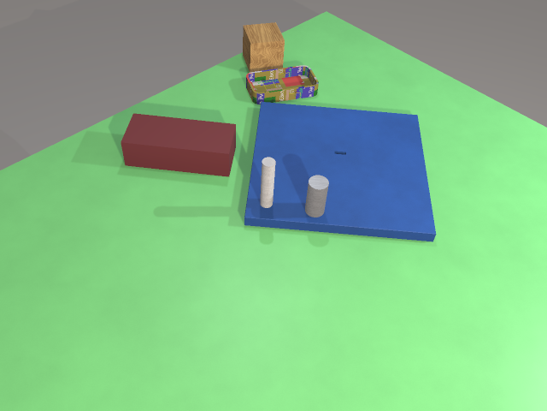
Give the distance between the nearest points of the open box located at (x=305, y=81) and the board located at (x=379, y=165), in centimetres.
1 cm
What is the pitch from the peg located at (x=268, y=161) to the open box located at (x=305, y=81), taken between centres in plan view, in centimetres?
21 cm
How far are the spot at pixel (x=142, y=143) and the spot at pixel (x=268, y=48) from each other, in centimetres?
23 cm
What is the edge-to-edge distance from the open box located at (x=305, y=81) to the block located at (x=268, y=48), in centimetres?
2 cm
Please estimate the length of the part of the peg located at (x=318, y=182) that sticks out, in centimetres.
4 cm
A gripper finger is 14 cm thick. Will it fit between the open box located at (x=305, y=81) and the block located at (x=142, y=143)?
no
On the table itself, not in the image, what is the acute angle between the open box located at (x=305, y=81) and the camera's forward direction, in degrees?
70°
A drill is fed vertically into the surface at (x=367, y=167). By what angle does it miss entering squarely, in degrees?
0°
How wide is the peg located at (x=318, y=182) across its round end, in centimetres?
2 cm
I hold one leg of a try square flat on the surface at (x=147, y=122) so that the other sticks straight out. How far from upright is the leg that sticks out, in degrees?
0°
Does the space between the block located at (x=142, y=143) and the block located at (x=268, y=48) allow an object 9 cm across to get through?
yes
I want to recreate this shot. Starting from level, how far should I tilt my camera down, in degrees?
47°
